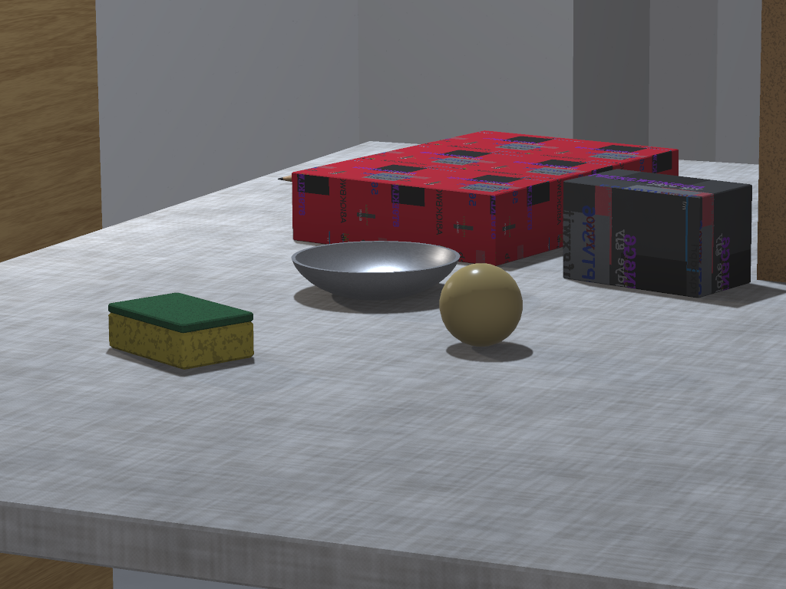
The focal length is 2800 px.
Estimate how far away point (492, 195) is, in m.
2.175
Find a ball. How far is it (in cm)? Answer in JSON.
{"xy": [480, 304], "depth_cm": 187.8}
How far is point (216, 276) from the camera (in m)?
2.156
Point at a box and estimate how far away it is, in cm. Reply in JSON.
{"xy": [460, 192], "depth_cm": 219.2}
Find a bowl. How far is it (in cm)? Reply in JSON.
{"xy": [375, 258], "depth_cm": 213.9}
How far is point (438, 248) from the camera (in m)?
2.119
